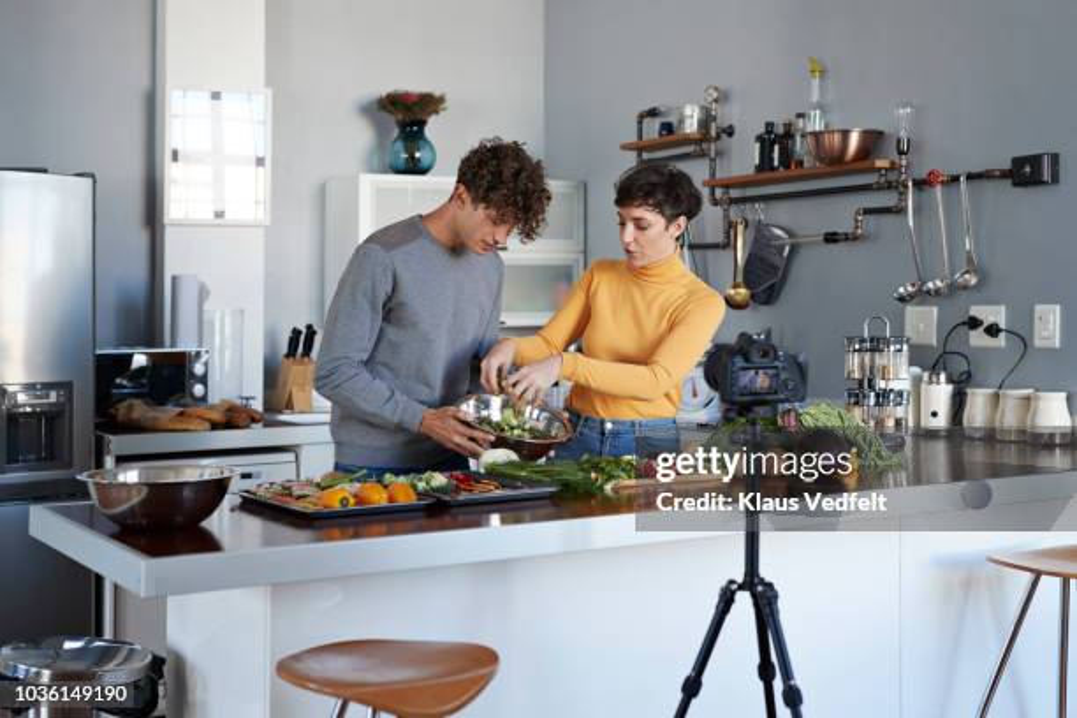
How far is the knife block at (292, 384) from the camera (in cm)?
502.3
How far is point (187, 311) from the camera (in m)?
4.695
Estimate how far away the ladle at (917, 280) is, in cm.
400.0
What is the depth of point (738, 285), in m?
4.645
